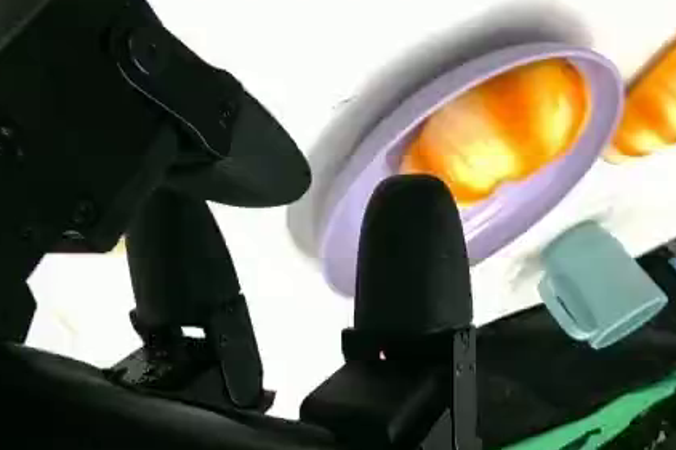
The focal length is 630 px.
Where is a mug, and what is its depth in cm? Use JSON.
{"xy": [598, 293], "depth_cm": 53.4}
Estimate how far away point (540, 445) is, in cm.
104.1
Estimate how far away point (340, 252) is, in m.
0.35
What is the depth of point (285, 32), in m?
0.23
